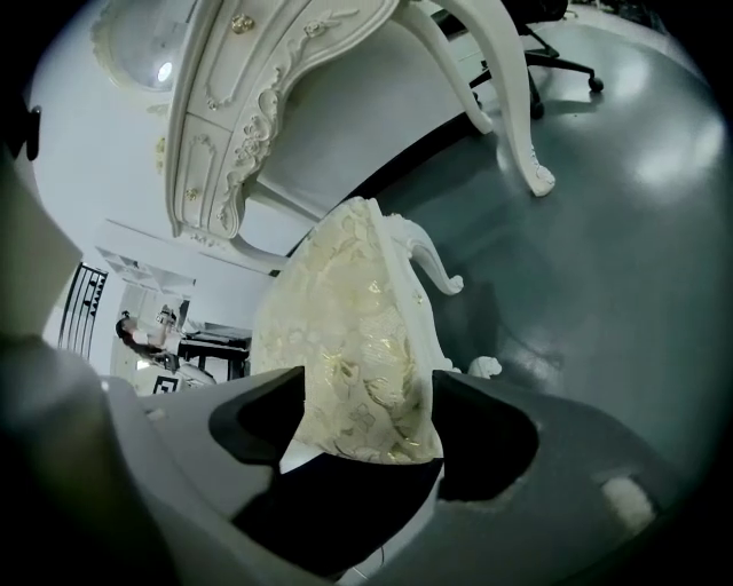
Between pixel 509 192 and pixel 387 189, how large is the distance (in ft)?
1.922

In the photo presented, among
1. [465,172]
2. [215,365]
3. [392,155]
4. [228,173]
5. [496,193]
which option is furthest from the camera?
[215,365]

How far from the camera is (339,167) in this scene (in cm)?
72.4

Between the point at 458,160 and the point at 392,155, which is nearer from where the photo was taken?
the point at 458,160

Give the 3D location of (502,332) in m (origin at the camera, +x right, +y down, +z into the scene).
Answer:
(0.351, 0.113, 0.377)

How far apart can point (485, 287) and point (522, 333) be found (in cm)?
15.8

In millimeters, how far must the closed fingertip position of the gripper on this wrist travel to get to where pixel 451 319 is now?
461

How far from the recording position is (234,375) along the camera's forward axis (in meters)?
1.947

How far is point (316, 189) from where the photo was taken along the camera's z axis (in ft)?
2.707

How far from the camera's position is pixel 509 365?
344mm

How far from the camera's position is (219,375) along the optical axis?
1.797 m

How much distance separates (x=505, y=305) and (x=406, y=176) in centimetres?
72.1

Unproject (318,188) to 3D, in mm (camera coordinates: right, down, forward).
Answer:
(-252, -532, 823)

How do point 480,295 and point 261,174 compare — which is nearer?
point 480,295

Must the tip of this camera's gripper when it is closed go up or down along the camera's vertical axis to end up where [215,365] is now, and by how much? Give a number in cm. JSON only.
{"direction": "down", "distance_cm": 99.1}

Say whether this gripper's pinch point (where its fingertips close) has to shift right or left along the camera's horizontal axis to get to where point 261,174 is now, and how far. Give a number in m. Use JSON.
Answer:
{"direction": "left", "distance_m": 0.508}

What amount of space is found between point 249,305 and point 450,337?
5.562ft

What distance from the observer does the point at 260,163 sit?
305 millimetres

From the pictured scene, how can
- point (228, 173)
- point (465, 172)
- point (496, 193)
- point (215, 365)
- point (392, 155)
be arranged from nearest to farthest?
point (228, 173) → point (496, 193) → point (465, 172) → point (392, 155) → point (215, 365)

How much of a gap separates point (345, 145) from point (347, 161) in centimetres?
8.1

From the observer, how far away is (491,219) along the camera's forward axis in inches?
17.44

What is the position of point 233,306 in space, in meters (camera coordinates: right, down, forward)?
(-1.218, 0.156, 1.350)

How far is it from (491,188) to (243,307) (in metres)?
1.912

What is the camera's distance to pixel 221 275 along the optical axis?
4.357 ft

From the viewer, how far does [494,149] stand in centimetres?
44.8

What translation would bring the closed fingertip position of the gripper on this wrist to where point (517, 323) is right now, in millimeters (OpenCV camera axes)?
(387, 34, 248)
